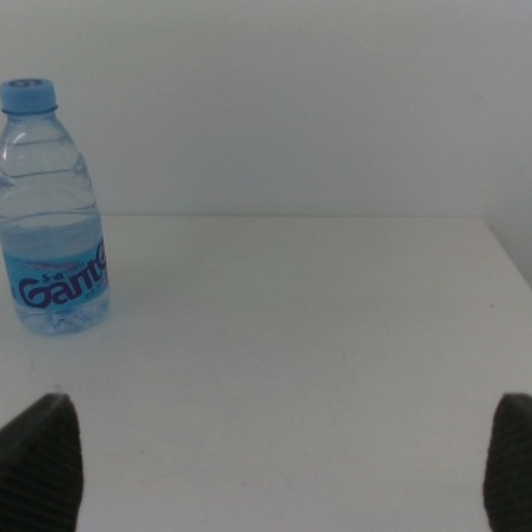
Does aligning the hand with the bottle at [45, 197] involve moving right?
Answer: nope
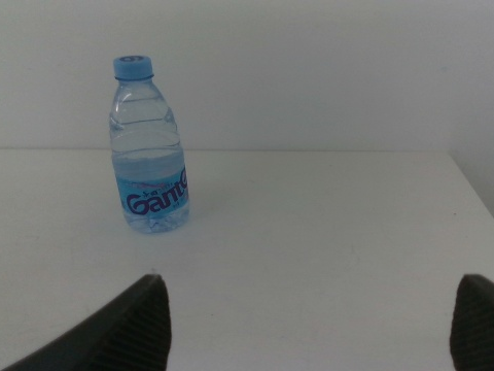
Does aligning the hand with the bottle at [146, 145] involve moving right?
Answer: nope
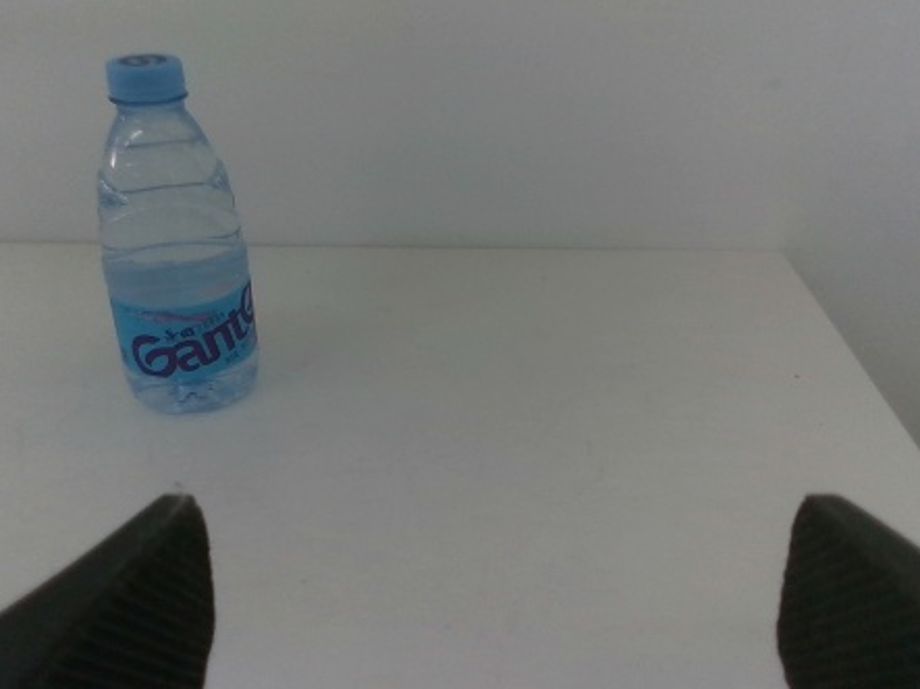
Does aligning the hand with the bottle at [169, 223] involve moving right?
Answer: nope
